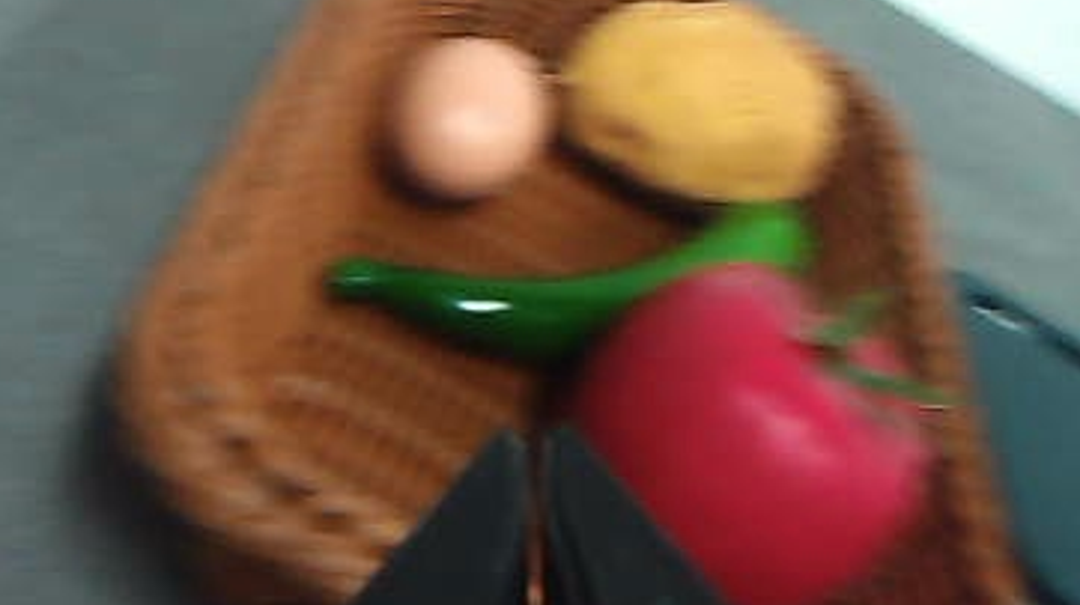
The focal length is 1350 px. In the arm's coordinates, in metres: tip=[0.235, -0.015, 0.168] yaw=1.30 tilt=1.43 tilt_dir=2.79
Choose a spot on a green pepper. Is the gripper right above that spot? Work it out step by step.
Green pepper: at (559, 299)
Where the gripper would land: below the image
Offset right in the image ≈ 0.061 m
Offset up in the image ≈ 0.183 m
Image right, in the arm's axes = (cos(yaw), sin(yaw)) = (cos(1.30), sin(1.30)) = (0.267, 0.964)
Image up, in the arm's axes = (-sin(yaw), cos(yaw)) = (-0.964, 0.267)
Move = offset right × image right + offset up × image up = 0.061 × (0.267, 0.964) + 0.183 × (-0.964, 0.267) = (-0.160, 0.108) m
Target = tip + move = (0.235, -0.015) + (-0.160, 0.108) = (0.075, 0.093) m
Length of the move = √((-0.160)² + 0.108²) = 0.193 m
Lined up (within 0.02 m)? 0.193 ≥ 0.02, so no
